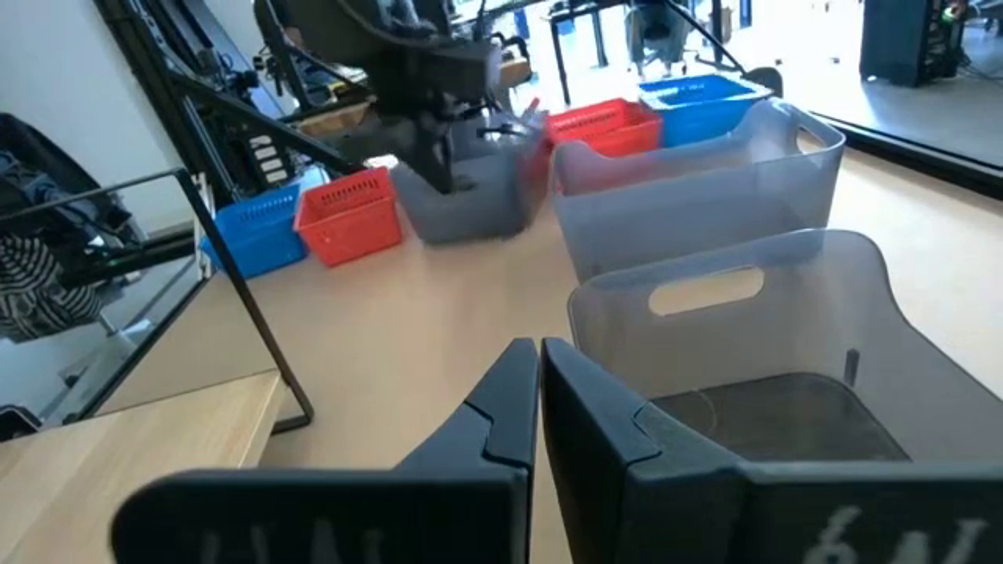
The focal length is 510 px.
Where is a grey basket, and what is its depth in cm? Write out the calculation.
Position in the image: (660, 204)
Edges: (558, 216), (842, 151)
Size in the image = sqrt((842 - 558)^2 + (216 - 151)^2) = 291 px
Actual size: about 19.0 cm
Distance = focal length * actual size / size in the image = 510 * 19.0 / 291 = 33.3 cm
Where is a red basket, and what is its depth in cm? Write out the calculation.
Position in the image: (347, 226)
Edges: (300, 234), (394, 203)
Size in the image = sqrt((394 - 300)^2 + (234 - 203)^2) = 99 px
Actual size: about 10.7 cm
Distance = focal length * actual size / size in the image = 510 * 10.7 / 99 = 55.1 cm
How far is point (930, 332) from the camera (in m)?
0.279
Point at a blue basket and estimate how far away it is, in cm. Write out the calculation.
Position in the image: (701, 104)
Edges: (662, 114), (768, 96)
Size in the image = sqrt((768 - 662)^2 + (114 - 96)^2) = 108 px
Actual size: about 10.8 cm
Distance = focal length * actual size / size in the image = 510 * 10.8 / 108 = 51.0 cm
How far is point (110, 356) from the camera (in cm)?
52.5
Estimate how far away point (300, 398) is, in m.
0.339
